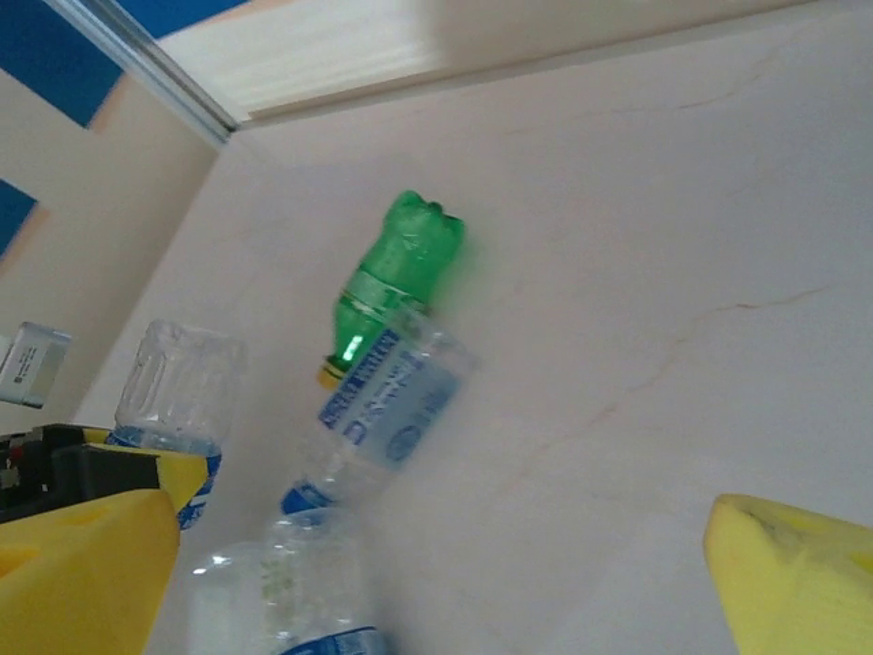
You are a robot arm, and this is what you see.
1. To bring the bottles at [389, 403] horizontally closer to the held bottle at [171, 389], is moving it rightward in the image the wrong way?
yes
2. Which would a vertical shutter slit moving right-to-left across the frame expose first, the held bottle at [171, 389] or the bottles at [389, 403]?
the bottles
